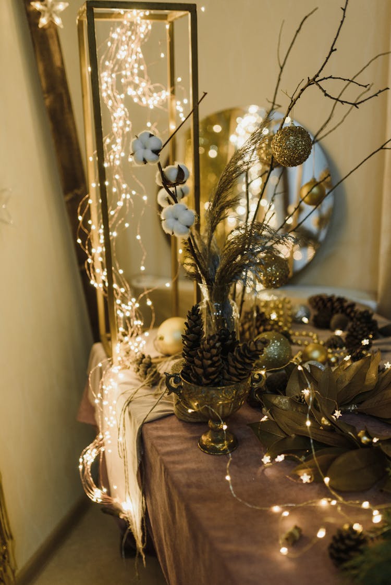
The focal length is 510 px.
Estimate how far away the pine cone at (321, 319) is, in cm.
177.6
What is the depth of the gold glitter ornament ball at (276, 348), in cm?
130.0
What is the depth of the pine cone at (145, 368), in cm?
139.2
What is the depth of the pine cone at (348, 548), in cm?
75.3
